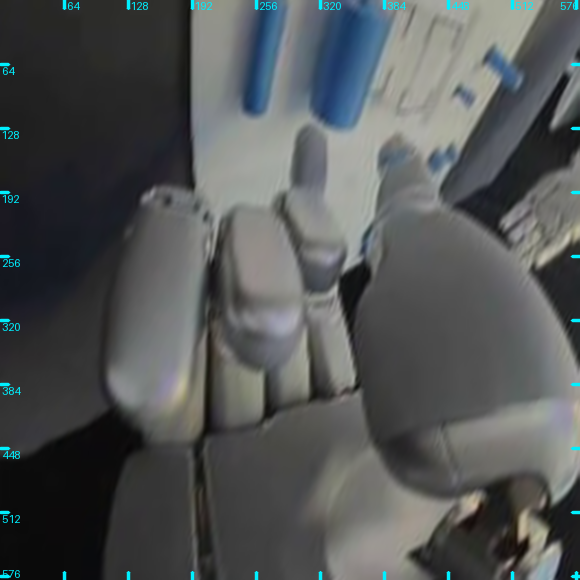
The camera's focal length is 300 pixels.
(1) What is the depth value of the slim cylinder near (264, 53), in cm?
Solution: 11.5
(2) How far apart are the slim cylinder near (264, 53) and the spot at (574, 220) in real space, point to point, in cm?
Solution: 42.6
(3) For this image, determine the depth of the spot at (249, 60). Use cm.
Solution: 13.0
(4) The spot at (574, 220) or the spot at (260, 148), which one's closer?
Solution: spot at (260, 148)
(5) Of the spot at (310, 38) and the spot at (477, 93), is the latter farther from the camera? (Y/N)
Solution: Y
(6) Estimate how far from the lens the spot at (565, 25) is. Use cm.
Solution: 25.4
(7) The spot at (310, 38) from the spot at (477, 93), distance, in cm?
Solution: 25.8
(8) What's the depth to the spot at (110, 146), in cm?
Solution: 12.6
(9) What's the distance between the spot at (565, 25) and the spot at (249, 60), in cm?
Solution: 54.1
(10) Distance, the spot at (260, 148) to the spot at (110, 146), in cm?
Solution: 8.8
